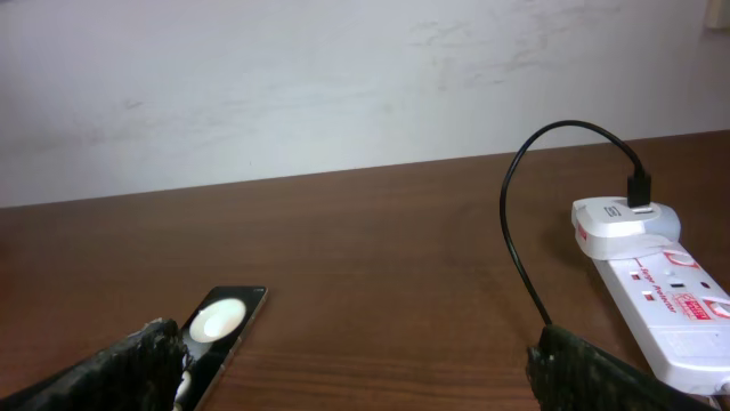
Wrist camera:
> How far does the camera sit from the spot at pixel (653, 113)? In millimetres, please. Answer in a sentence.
In this image, the depth of the spot at pixel (653, 113) is roughly 529 millimetres.
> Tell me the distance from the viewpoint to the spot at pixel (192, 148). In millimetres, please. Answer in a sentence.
Along the camera's viewing axis, the spot at pixel (192, 148) is 687 millimetres out.
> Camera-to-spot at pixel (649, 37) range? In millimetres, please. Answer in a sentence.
Looking through the camera, the spot at pixel (649, 37) is about 486 millimetres away.
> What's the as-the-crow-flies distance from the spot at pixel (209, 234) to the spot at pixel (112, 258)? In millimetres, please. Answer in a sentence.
The Euclidean distance from the spot at pixel (209, 234) to the spot at pixel (112, 258) measures 142 millimetres.
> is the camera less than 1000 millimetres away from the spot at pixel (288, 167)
Yes.
